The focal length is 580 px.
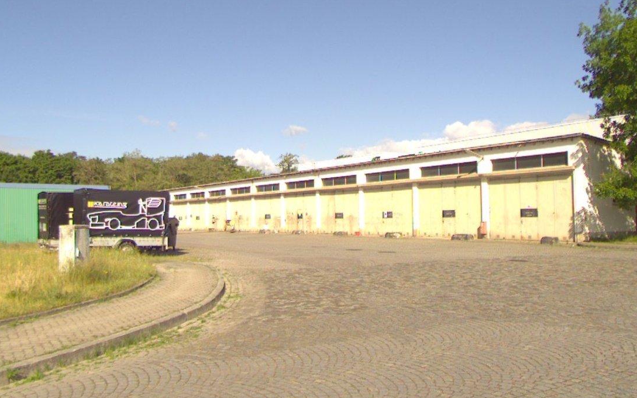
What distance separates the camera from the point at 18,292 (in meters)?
8.48

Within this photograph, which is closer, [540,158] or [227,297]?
[227,297]

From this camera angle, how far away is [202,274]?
13.3 m

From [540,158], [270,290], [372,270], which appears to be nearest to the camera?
[270,290]

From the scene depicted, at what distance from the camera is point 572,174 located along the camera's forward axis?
108ft

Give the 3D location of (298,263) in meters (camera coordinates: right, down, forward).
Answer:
(-0.64, 1.86, 17.31)

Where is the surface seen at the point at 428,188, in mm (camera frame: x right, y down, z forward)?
(7549, -734, 41621)

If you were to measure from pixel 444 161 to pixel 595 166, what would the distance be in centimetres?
956

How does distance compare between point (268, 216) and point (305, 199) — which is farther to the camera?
point (268, 216)

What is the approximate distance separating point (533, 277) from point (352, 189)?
114 feet

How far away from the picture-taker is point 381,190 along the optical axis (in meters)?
45.5

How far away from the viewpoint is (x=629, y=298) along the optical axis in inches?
410

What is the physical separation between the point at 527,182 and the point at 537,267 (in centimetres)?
2032

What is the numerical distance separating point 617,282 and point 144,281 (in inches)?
386

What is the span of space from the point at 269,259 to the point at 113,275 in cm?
774

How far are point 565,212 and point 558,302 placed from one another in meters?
25.4

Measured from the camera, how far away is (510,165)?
36.4 m

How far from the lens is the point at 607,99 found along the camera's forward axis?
29637mm

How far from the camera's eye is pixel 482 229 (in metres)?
37.7

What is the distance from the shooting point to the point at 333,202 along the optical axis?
50.4 metres

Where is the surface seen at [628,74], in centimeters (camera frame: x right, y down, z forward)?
(1481, -577, 2975)

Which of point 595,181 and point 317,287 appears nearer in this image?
point 317,287

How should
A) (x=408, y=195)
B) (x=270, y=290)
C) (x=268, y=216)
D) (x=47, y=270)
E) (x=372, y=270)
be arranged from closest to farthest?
(x=47, y=270), (x=270, y=290), (x=372, y=270), (x=408, y=195), (x=268, y=216)
